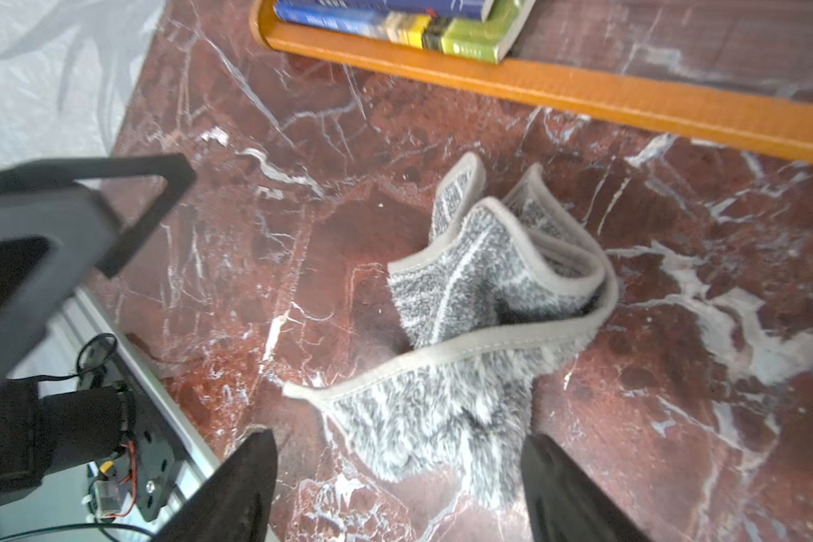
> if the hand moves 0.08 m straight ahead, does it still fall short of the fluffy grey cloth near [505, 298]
No.
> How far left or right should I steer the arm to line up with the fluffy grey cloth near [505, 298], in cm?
4.3 right
